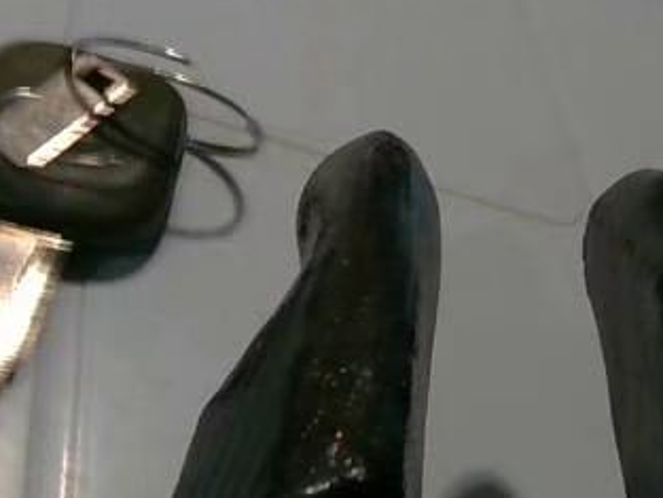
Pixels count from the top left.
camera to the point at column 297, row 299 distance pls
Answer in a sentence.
From the lens, the point at column 297, row 299 is about 3 inches away.
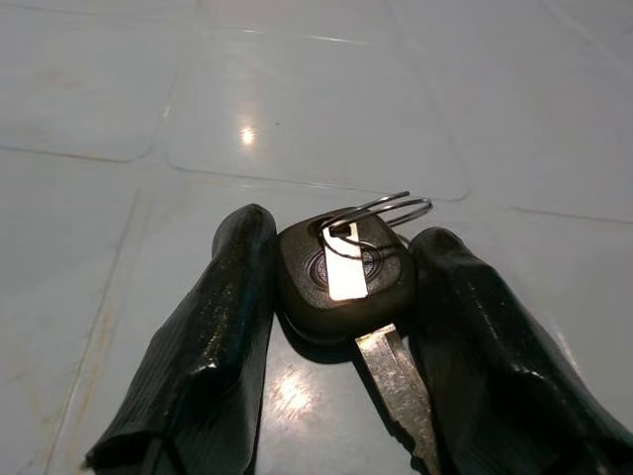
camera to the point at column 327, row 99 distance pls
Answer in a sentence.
From the lens, the point at column 327, row 99 is about 6 inches away.
